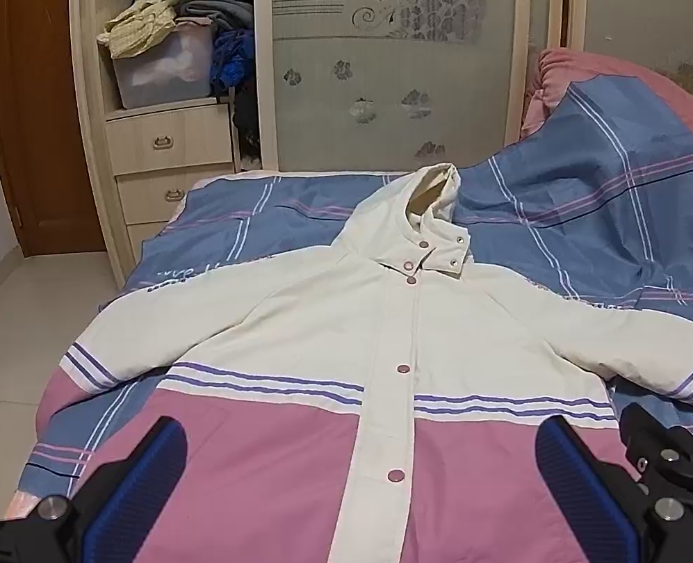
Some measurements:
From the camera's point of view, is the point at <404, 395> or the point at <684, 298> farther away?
The point at <684, 298>.
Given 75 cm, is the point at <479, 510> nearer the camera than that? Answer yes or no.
Yes.
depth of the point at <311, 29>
Approximately 106.7 cm.
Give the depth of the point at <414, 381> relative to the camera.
Approximately 47.6 cm.
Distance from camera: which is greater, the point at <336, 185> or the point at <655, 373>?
The point at <336, 185>.
